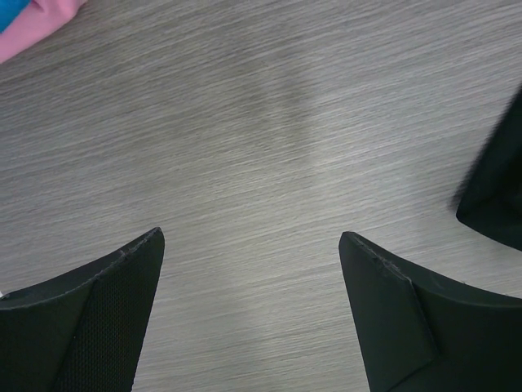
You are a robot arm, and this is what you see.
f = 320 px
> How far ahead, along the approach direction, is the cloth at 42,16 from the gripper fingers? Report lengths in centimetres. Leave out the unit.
14.7
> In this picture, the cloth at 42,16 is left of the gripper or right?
left
